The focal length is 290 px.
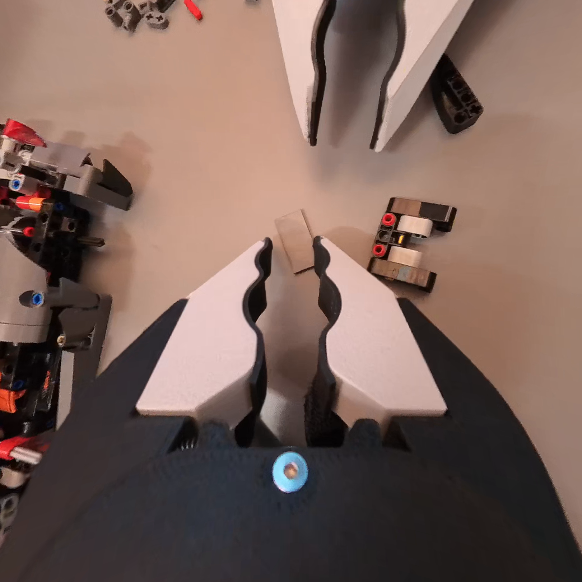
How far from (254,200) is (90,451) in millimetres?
133

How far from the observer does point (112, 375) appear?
0.072 metres

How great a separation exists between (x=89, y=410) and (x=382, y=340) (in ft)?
0.234

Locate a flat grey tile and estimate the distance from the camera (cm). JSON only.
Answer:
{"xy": [294, 241], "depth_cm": 15.6}

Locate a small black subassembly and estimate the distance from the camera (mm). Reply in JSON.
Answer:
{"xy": [410, 243], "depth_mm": 146}

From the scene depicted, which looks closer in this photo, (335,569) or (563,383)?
(335,569)

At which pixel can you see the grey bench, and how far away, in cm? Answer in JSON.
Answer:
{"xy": [209, 120], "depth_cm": 16.8}

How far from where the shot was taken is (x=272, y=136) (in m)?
0.161

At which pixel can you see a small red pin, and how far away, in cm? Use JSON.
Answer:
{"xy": [192, 8], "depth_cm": 16.7}

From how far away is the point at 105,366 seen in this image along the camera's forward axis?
17.4 cm

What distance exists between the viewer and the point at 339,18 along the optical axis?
0.510 feet

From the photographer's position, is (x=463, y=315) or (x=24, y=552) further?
(x=463, y=315)

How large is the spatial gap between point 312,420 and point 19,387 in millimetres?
154

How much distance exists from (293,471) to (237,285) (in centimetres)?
6.0

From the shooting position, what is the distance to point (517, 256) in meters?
0.137

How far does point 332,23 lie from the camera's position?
15.6 centimetres

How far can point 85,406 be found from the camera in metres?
0.065

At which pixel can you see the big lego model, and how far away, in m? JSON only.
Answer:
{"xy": [11, 262], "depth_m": 0.131}

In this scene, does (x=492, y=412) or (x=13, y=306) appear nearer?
(x=492, y=412)

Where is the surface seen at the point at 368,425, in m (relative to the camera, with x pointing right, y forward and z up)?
(0.016, 0.061, -0.027)

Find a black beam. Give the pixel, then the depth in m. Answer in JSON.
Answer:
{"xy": [457, 101], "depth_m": 0.136}

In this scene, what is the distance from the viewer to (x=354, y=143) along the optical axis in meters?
0.152

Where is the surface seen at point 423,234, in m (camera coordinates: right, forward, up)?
(0.062, 0.133, 0.027)
